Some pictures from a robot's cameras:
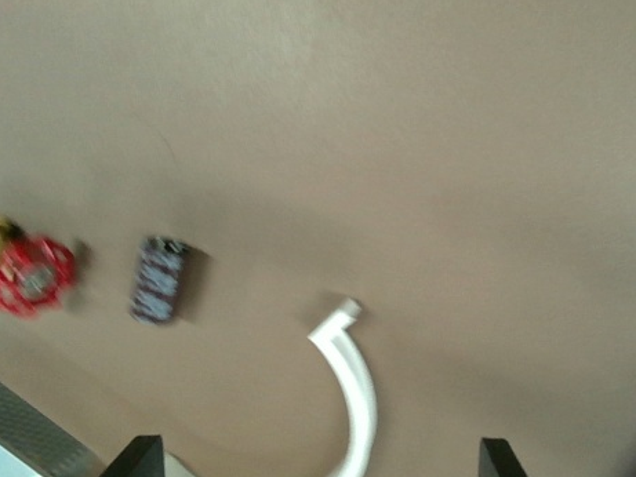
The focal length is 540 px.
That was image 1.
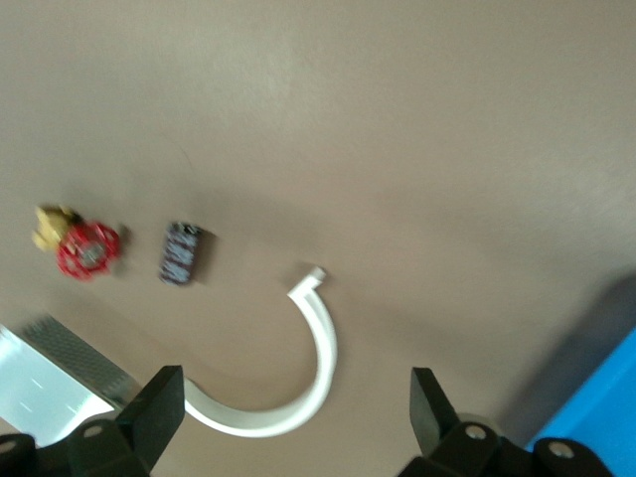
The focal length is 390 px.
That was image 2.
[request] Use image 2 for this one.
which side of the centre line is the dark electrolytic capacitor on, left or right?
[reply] left
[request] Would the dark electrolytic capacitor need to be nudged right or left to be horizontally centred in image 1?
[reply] right
